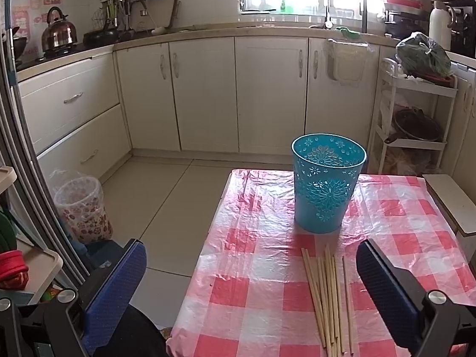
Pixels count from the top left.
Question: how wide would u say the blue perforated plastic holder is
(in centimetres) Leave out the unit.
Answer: 11

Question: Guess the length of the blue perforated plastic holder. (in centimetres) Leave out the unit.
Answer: 19

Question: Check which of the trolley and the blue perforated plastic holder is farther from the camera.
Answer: trolley

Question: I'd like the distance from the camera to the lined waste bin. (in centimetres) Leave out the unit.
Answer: 86

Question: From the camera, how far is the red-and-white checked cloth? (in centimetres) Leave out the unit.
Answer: 38

